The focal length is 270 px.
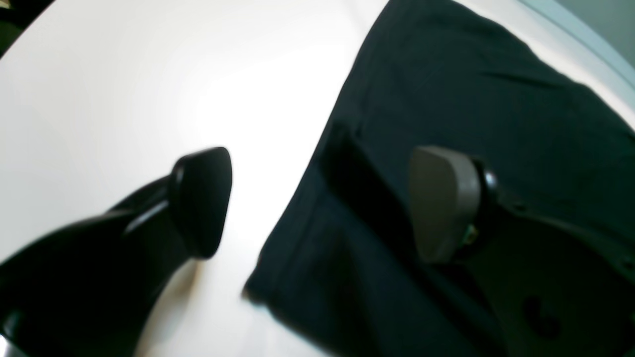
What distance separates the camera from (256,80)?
0.240 m

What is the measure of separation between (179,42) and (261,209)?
169mm

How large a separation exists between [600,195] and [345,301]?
0.308 m

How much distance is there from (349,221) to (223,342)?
0.372 feet

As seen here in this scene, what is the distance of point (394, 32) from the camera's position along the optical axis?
0.993 ft

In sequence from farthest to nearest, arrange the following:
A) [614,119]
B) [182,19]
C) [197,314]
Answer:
1. [614,119]
2. [182,19]
3. [197,314]

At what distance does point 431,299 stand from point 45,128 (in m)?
0.301

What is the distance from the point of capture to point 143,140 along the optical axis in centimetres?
19.7

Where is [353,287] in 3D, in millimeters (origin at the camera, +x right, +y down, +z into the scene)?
(22, 74, 188)

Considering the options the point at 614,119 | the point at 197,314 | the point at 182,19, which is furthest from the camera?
the point at 614,119

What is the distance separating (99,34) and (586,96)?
54.4 cm

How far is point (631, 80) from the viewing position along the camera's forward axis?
0.396 metres

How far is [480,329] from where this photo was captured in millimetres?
193

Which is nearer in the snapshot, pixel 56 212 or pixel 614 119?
pixel 56 212

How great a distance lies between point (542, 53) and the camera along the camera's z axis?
363 mm

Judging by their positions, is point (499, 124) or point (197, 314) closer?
point (197, 314)

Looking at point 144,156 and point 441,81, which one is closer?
point 144,156

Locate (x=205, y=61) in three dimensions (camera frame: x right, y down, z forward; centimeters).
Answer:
(-10.3, -10.5, 23.5)

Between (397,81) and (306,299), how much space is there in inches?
8.78

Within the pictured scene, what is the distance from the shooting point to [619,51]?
1.396 ft

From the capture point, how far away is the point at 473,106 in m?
0.290

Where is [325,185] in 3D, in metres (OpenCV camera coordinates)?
(0.002, 0.003, 0.214)

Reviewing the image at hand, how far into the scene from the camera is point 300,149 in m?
0.223
